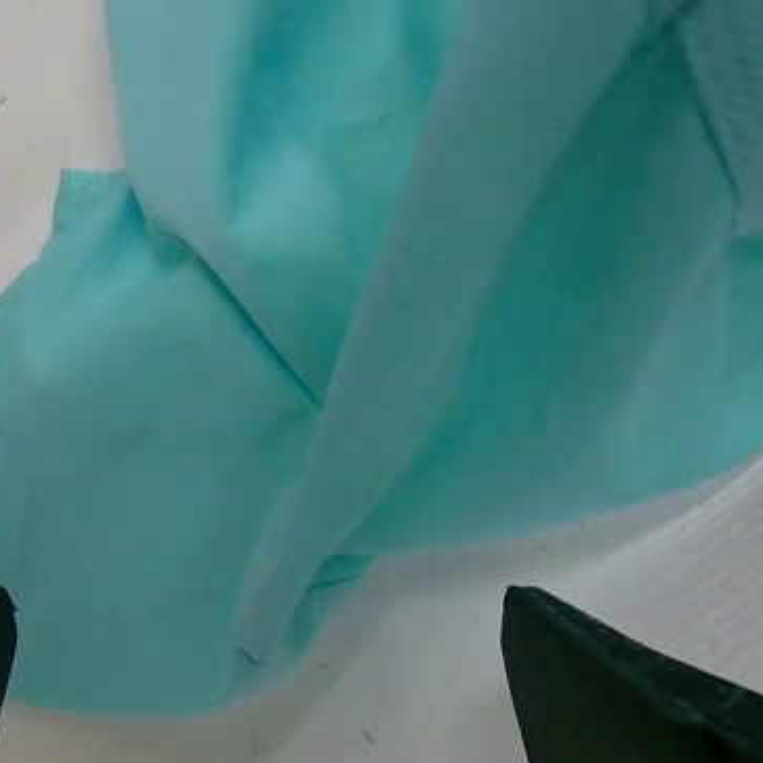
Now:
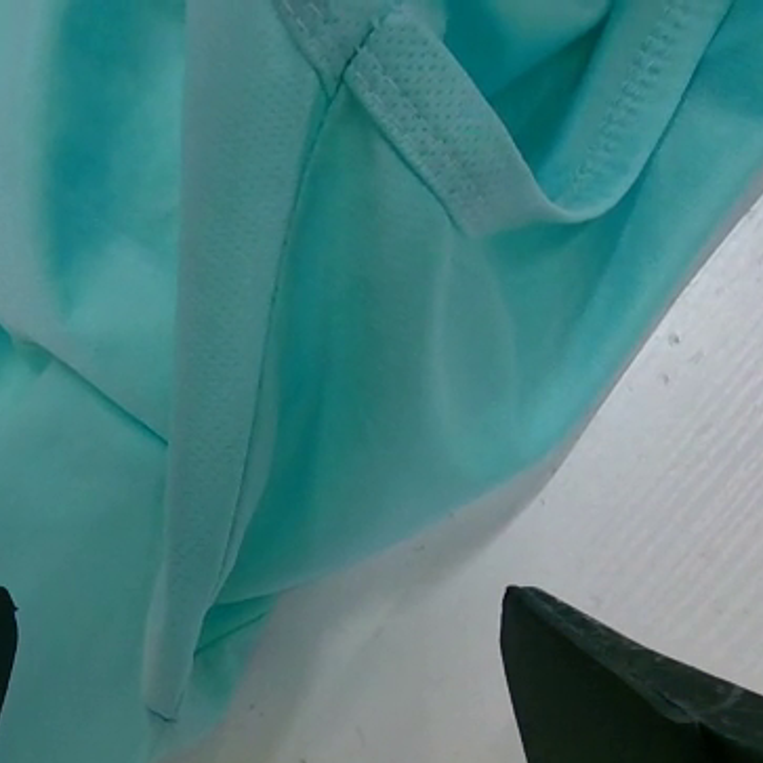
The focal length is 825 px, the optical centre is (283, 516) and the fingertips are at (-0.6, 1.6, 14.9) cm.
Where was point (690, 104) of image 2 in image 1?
out of view
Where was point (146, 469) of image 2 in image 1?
[270, 401]
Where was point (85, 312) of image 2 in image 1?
[247, 219]
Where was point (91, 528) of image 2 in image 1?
[196, 448]
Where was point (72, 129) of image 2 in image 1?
[277, 13]
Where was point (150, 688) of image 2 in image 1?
[243, 626]
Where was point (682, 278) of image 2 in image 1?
out of view
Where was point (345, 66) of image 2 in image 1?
[681, 12]
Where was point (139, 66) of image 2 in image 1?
out of view
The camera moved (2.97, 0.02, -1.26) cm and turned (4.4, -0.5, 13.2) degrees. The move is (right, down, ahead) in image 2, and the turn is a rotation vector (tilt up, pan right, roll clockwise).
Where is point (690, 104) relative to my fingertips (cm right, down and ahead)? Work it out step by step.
In image 1: out of view, so can't triangulate
Depth by eye: about 18.8 cm
Right of the camera: about 9.4 cm
Down from the camera: about -9.5 cm
From the fingertips = (right, down, depth) - fingertips = (9.4, -9.5, 18.8) - (-0.6, 1.6, 14.9) = (10.0, -11.1, 3.9) cm
Between the fingers? no
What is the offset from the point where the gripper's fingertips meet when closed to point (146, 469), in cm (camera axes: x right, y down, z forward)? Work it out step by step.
In image 1: (270, 401)
Lens distortion: small
Without the rotation = (270, 401) rotated by (-4.4, 0.5, -13.2) degrees = (259, 470)
Disparity in x = 259 - 146 = 113 px
Pixels from centre = 259 - 283 = -24 px
Depth = (focal length * move right - pixels from centre * move ahead) / disparity = (825 * 2.97 - (-24) * (-1.26)) / 113 = (2450.25 - 30.24) / 113 = 2420.01 / 113 = 21.4 cm
Right of the camera = (x - centre x) * depth / focal length = (146 - 283) * 21.4 / 825 = -3.6 cm
Down from the camera = (y - centre y) * depth / focal length = (469 - 516) * 21.4 / 825 = -1.2 cm
From the fingertips = (right, down, depth) - fingertips = (-3.6, -1.2, 21.4) - (-0.6, 1.6, 14.9) = (-3.0, -2.8, 6.5) cm
Between the fingers? no
